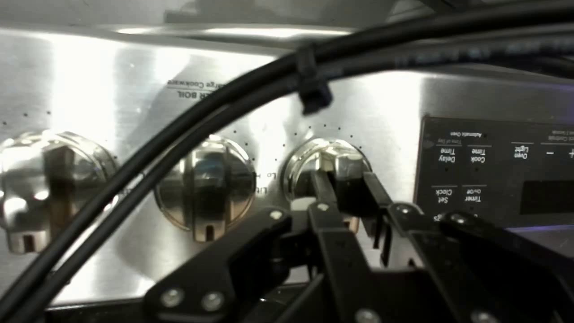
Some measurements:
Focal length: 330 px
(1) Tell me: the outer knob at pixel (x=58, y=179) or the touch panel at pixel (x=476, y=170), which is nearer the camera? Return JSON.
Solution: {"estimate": "outer knob"}
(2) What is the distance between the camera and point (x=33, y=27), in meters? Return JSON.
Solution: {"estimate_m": 0.148}
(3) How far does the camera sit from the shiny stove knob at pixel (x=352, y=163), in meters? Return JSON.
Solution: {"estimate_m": 0.168}
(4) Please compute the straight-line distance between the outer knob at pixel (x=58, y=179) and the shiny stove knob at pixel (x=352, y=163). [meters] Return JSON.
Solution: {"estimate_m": 0.132}
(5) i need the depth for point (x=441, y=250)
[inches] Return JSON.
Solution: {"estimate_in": 3.9}
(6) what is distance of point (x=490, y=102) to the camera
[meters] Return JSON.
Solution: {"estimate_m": 0.219}
